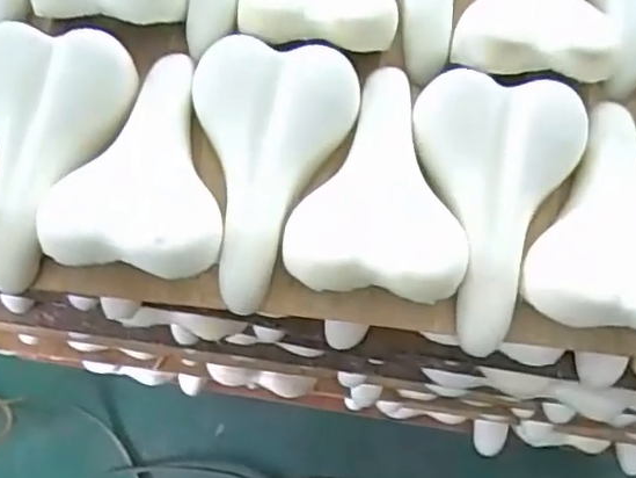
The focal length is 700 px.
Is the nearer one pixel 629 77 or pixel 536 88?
pixel 536 88

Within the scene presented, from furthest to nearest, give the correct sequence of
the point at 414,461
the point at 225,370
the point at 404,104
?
1. the point at 414,461
2. the point at 225,370
3. the point at 404,104

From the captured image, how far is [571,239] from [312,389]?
18.68 inches

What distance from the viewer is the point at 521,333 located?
0.65 meters

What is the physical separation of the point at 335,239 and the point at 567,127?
25.6 centimetres

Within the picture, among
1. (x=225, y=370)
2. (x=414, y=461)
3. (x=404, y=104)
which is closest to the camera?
(x=404, y=104)

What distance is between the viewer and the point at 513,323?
65.2 centimetres

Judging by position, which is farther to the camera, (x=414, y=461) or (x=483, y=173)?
(x=414, y=461)

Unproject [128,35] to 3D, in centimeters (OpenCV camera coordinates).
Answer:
(-21.4, -22.9, 78.1)

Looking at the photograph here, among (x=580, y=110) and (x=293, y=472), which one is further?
(x=293, y=472)

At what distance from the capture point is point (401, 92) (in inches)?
28.46

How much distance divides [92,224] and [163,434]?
0.83 m

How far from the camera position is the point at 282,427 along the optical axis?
4.460ft

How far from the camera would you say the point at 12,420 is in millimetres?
1260

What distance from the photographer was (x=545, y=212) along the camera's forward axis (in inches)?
28.68

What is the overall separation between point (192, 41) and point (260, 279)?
28.2 centimetres

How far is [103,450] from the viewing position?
1300mm

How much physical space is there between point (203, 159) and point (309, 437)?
31.14 inches

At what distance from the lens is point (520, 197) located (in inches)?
25.97

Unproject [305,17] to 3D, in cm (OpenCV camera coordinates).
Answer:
(-1.3, -22.6, 72.2)

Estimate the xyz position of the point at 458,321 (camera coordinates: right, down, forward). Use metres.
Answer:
(0.129, 0.076, 0.657)

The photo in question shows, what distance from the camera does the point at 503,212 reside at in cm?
66.0

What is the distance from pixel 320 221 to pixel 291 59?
16.6 centimetres
